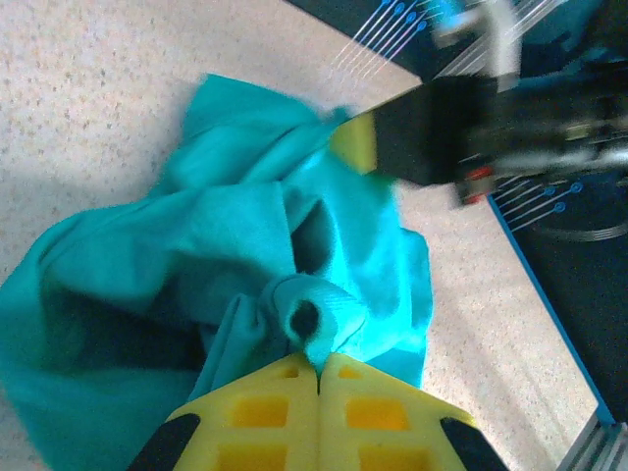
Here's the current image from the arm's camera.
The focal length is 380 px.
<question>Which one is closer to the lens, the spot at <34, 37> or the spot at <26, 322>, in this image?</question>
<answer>The spot at <26, 322></answer>
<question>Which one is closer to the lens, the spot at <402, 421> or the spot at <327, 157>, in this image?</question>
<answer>The spot at <402, 421></answer>
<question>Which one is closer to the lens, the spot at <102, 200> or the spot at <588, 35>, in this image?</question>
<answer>The spot at <588, 35></answer>
